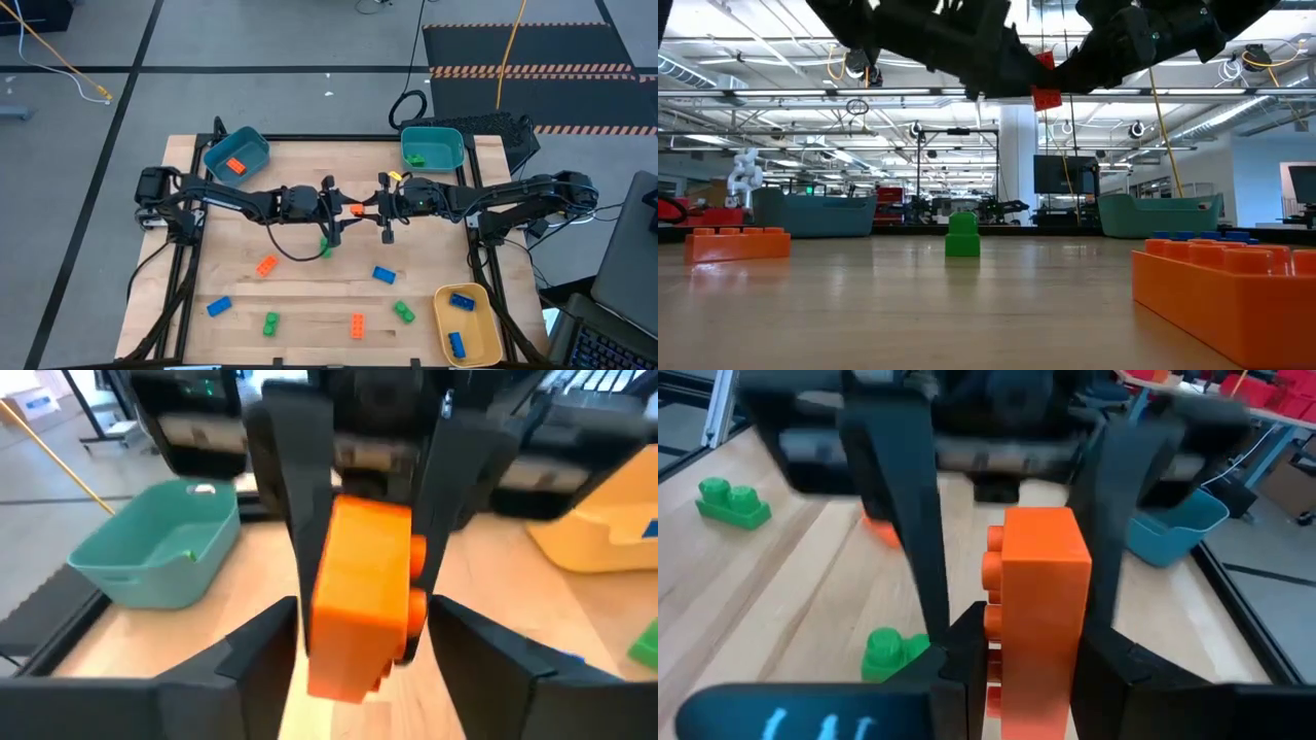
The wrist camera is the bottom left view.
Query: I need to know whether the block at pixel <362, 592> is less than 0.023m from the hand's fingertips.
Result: No.
